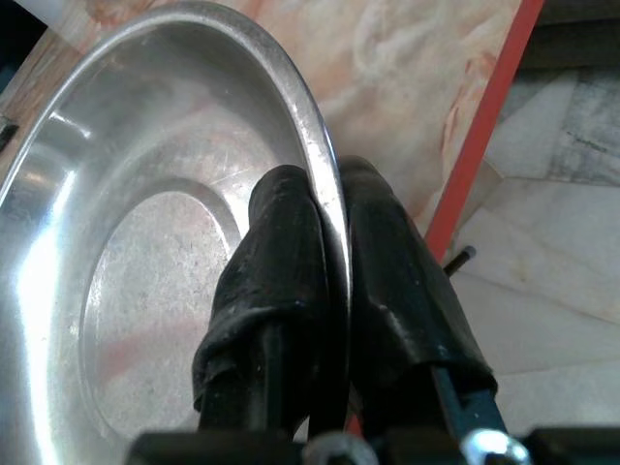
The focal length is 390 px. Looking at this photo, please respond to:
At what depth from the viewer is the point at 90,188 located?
18.7 centimetres

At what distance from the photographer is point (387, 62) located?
6.47 inches

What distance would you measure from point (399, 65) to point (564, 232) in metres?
0.817

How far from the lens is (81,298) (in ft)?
0.585

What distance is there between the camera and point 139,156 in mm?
173

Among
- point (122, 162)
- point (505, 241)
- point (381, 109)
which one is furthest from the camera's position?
point (505, 241)

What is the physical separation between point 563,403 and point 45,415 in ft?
2.627

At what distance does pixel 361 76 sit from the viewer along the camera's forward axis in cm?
16.9

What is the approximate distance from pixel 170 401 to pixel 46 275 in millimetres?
107

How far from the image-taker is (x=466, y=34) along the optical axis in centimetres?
14.7

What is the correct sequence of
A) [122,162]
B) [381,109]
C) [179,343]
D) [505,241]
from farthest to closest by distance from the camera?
[505,241] → [122,162] → [381,109] → [179,343]

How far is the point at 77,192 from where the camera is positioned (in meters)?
0.189

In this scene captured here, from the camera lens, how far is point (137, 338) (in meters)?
0.146

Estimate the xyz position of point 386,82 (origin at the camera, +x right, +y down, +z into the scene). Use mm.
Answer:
(34, -60, 160)

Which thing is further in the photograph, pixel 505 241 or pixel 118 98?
pixel 505 241

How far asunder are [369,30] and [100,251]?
16.0cm

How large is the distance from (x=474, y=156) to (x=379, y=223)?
85 mm

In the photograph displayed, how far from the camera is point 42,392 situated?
0.555 feet

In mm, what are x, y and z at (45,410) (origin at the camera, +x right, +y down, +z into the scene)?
(-109, 77, 165)

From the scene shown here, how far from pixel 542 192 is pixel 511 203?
0.212 ft

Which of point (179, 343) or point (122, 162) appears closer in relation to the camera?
point (179, 343)

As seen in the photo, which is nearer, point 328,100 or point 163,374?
point 163,374

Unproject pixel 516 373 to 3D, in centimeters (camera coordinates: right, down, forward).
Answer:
(40.7, 28.0, 73.7)
